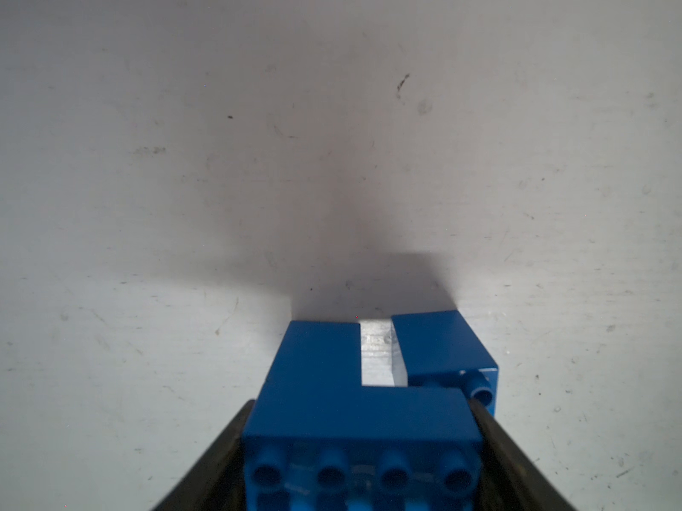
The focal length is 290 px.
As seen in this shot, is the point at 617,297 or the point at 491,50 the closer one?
the point at 491,50

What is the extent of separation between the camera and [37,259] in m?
0.125

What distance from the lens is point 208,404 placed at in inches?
5.76

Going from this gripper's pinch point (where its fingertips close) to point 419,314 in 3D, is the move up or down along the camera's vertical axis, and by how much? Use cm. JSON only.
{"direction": "up", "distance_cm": 2.4}

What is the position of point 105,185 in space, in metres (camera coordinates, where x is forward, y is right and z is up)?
(0.116, -0.090, 0.026)

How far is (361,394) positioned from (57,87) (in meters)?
0.144

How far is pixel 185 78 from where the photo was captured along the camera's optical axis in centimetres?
10.5

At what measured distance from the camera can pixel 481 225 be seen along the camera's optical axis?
117 mm

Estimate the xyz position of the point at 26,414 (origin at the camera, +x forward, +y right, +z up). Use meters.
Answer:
(0.148, -0.149, -0.071)

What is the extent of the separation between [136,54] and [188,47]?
18 mm

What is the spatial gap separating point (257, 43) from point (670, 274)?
0.196m

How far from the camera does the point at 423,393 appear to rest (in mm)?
87

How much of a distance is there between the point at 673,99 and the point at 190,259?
201 mm

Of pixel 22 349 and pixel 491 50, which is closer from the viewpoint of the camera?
pixel 491 50

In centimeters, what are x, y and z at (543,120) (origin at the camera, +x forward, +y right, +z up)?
(10.5, 7.8, 4.9)

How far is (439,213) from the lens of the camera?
116 millimetres

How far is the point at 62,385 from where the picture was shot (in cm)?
14.3

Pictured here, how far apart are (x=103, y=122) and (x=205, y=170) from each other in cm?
3.8

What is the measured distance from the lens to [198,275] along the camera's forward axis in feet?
0.415

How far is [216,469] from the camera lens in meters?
0.069

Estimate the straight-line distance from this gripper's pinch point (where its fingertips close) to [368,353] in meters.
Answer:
0.042

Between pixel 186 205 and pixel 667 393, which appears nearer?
pixel 186 205

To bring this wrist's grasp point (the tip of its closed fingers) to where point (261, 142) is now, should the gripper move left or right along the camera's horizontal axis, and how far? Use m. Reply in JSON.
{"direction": "left", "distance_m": 0.036}

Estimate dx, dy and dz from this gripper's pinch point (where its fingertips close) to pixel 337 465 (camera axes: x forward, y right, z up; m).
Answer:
(-0.024, -0.007, 0.000)

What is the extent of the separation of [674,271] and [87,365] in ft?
0.889
